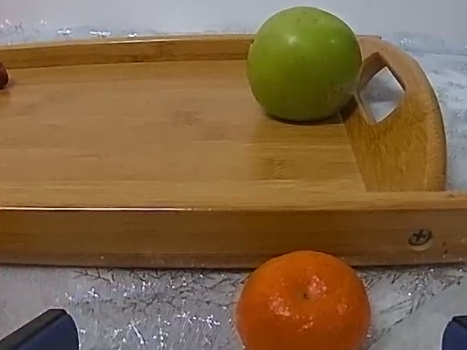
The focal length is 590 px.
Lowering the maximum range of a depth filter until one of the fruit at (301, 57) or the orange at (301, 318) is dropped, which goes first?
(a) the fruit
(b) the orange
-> (a) the fruit
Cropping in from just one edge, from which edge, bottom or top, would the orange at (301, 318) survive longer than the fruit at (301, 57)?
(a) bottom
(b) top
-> (b) top
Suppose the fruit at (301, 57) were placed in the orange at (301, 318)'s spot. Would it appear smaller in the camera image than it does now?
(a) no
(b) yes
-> (a) no
